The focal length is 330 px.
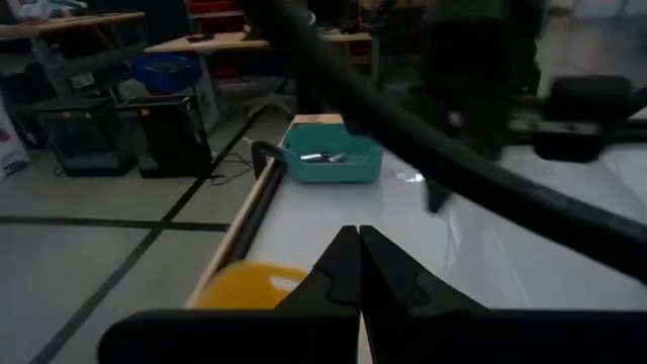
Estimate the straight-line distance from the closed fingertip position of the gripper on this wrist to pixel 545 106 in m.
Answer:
0.179

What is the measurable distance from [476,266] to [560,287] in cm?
7.4

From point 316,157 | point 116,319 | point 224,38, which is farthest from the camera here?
point 224,38

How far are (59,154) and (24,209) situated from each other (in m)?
0.507

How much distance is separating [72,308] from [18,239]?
82.7 centimetres

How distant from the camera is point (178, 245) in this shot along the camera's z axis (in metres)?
1.715

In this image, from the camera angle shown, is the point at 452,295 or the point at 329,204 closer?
the point at 452,295

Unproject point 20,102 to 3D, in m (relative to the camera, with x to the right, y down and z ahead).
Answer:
(-2.601, -0.702, 2.763)

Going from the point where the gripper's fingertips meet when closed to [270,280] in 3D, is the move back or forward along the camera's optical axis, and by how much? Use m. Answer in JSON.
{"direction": "forward", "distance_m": 0.162}

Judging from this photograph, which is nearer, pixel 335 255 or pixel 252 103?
pixel 335 255

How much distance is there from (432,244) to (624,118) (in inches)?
8.42

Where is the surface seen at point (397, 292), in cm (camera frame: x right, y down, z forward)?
(1.4, 2.1, 6.4)

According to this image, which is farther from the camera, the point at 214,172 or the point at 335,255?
the point at 214,172

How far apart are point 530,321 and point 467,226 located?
1.268 ft

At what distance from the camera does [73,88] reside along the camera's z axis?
9.548ft

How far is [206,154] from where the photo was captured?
2370 mm

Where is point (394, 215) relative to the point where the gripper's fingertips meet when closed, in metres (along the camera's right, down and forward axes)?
(0.078, 0.020, 0.307)

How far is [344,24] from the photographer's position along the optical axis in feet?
9.040

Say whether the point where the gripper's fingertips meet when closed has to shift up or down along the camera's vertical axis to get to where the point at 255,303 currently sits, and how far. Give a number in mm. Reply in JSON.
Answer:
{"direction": "down", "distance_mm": 78}

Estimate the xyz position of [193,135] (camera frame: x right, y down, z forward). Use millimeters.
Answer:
(-907, -337, 2242)

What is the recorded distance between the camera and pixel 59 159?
244.5 centimetres

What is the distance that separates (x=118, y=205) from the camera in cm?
208.1

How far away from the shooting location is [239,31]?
312.2cm

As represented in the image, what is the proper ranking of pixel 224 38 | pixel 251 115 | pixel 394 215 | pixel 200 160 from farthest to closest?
pixel 251 115 > pixel 224 38 > pixel 200 160 > pixel 394 215

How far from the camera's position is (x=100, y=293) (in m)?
1.467

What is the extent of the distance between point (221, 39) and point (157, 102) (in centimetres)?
96.6

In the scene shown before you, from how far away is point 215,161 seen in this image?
8.281 feet
